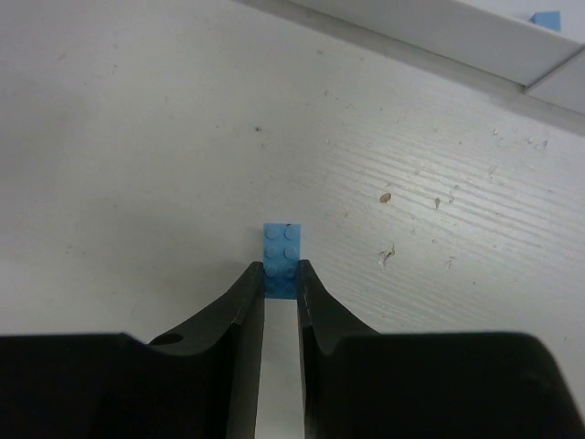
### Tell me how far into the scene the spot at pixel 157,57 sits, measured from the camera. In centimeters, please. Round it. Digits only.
18

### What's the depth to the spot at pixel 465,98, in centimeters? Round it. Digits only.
17

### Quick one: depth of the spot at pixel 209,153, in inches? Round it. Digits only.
7

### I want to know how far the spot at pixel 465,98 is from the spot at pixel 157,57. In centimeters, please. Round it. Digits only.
15

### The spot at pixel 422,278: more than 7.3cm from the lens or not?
Yes.

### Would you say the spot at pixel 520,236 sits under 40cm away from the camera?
Yes.

